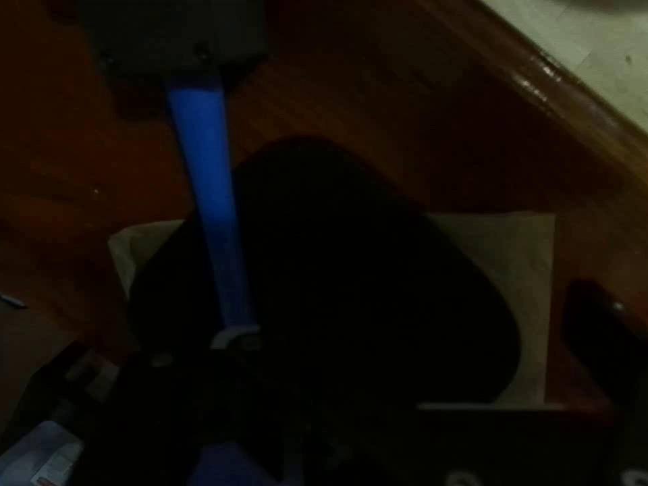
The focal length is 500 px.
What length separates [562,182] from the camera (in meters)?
0.186

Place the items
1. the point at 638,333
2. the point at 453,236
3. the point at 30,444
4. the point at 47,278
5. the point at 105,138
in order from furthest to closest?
the point at 30,444
the point at 47,278
the point at 105,138
the point at 453,236
the point at 638,333

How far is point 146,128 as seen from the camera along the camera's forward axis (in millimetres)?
222

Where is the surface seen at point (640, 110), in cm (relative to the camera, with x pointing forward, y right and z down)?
(30.2, 19.6, -8.2)

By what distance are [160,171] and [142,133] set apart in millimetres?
18

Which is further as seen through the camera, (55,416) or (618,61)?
(55,416)

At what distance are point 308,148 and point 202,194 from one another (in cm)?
4.6

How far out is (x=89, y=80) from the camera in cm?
21.9

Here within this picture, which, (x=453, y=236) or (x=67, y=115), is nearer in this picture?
(x=453, y=236)

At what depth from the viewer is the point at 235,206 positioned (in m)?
0.201

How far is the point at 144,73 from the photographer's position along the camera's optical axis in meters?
0.165

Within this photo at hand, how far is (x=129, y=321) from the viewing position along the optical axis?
267 millimetres

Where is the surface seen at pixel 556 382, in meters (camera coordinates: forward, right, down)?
(0.222, 0.106, 0.063)

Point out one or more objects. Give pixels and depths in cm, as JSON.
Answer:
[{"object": "pot holder", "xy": [366, 283], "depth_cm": 22.1}]

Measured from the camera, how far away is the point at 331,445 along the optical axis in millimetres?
84

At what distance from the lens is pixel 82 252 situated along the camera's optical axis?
26.1 cm

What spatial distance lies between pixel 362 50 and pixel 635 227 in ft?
0.405
